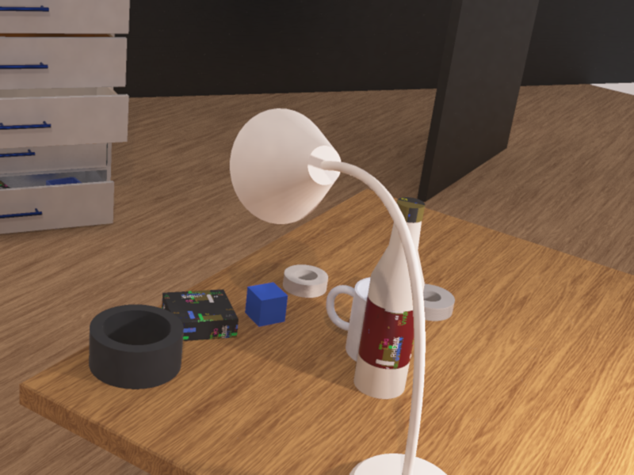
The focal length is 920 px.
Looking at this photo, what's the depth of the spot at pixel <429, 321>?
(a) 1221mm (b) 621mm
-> (a)
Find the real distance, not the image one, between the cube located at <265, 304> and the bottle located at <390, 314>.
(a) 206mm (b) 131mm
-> (a)
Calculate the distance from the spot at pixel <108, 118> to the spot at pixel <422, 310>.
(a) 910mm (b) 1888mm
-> (b)
